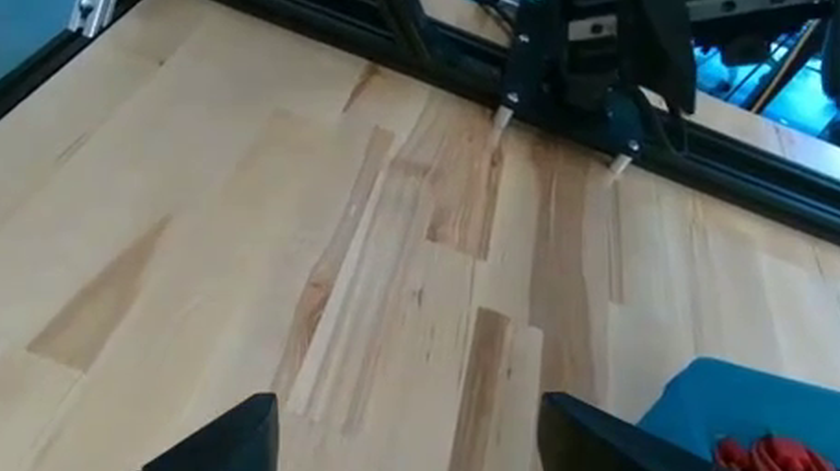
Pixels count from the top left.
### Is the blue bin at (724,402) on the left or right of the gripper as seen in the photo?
Looks like right.

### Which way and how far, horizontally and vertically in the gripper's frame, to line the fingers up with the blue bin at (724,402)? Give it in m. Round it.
The gripper should go 0.17 meters to the right and 0.09 meters down.

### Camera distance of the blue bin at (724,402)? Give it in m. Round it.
About 0.29 meters from the camera.

